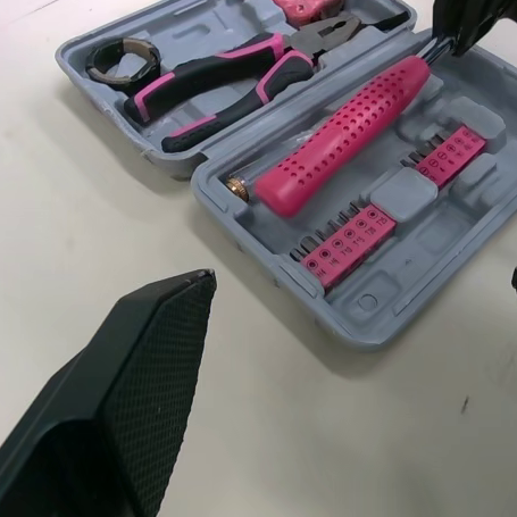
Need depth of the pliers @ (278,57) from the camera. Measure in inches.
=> 10.6
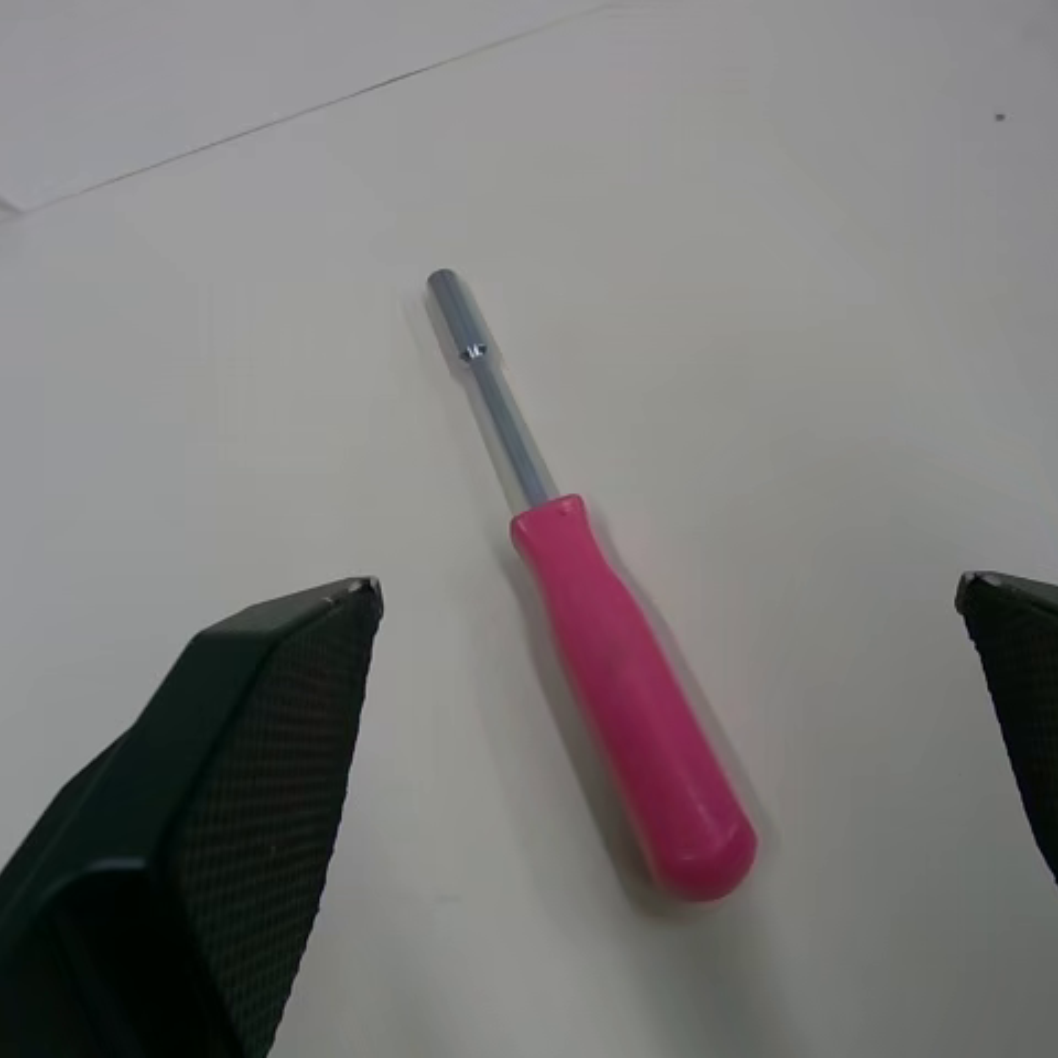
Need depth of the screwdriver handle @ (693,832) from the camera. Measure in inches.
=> 5.8
